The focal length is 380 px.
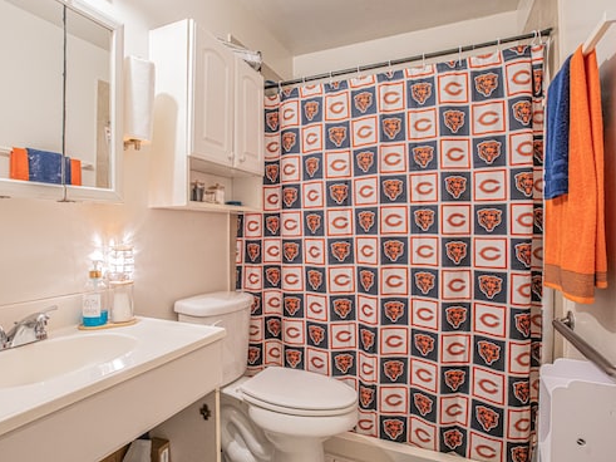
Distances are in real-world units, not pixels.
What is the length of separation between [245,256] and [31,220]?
115 centimetres

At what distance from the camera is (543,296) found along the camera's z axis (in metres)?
1.64

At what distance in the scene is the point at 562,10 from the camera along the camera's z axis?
4.71ft

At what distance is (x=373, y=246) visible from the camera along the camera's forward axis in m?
1.85

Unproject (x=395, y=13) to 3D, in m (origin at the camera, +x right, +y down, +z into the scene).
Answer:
(0.52, -1.32, 2.33)

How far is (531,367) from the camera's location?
5.47 feet

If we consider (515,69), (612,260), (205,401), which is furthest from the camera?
(515,69)

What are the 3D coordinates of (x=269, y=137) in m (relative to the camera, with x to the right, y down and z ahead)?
(-0.22, -0.51, 2.03)

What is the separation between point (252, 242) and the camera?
2.07 metres

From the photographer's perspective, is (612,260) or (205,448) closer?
(612,260)

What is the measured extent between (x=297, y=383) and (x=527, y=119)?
144 cm

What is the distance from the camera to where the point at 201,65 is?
58.8 inches

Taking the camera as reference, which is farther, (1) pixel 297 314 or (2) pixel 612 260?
(1) pixel 297 314

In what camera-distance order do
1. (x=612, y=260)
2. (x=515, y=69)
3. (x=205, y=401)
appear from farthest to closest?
(x=515, y=69) → (x=205, y=401) → (x=612, y=260)

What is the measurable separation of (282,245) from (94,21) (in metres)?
1.27

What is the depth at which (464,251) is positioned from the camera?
1.73 meters

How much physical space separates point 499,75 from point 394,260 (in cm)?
91

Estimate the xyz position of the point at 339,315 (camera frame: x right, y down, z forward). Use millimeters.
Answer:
(150, 425, 1919)

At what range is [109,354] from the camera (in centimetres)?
107

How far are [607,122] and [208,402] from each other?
1.38 m

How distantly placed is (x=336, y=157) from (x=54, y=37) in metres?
1.25

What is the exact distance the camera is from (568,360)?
110 centimetres
